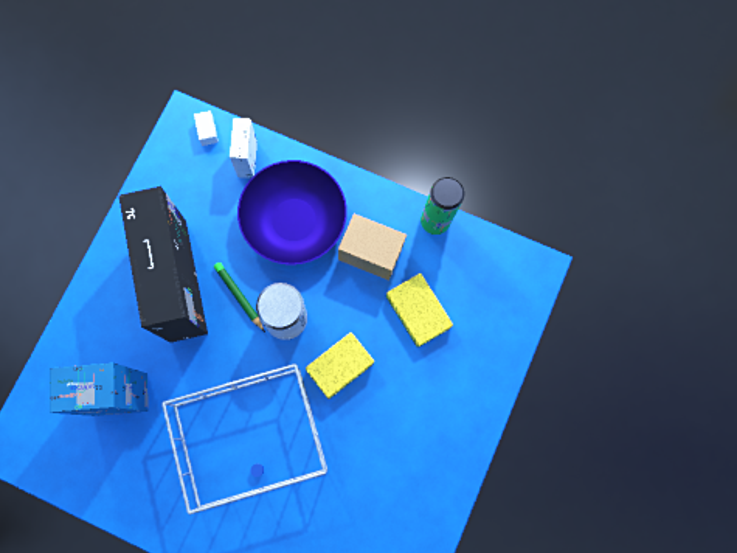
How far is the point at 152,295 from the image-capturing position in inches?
35.79

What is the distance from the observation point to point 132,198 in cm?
94.4

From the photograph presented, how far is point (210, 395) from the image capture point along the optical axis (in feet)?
3.372

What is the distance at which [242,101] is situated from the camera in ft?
6.863

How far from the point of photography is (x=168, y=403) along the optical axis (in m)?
0.955

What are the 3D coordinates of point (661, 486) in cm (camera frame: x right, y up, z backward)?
(84.9, -61.1, -184.8)

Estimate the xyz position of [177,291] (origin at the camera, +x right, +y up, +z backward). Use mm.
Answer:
(-280, -21, -912)

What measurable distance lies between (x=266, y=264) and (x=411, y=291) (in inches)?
10.08

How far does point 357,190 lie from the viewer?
113.3cm

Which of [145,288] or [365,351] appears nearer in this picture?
[145,288]

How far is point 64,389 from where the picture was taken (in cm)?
87.0

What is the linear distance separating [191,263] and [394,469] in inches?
19.01

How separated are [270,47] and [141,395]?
4.895 feet

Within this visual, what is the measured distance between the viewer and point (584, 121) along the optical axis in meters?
2.121

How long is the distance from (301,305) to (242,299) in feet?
0.477

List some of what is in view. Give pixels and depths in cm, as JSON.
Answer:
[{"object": "box", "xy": [242, 148], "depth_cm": 105.3}, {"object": "block", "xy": [205, 128], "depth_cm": 112.1}, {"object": "sponge", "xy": [419, 309], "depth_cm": 105.7}]
